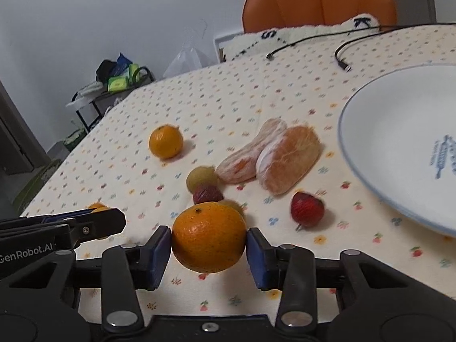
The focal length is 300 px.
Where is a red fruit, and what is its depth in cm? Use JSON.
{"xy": [306, 208], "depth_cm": 18.6}
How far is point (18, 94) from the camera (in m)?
2.31
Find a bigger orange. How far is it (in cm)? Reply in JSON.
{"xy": [209, 232], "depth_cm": 12.6}
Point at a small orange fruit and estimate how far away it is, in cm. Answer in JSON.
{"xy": [165, 142], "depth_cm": 32.4}
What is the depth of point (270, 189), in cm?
22.6
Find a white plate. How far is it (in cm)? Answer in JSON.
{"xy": [431, 137], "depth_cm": 20.2}
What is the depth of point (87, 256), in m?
0.25
